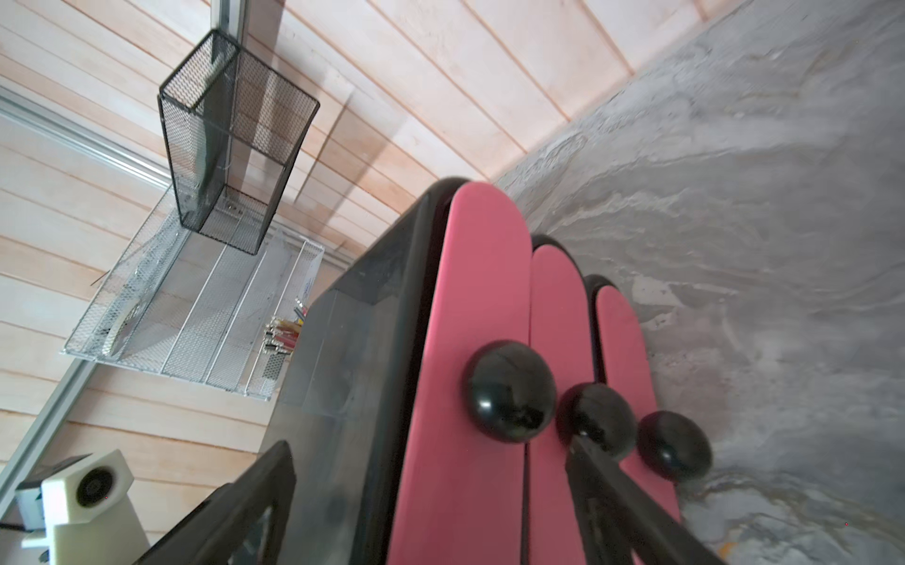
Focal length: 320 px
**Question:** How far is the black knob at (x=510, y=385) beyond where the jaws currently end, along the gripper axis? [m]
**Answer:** 0.013 m.

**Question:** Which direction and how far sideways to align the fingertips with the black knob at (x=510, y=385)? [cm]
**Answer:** 2.3 cm right.

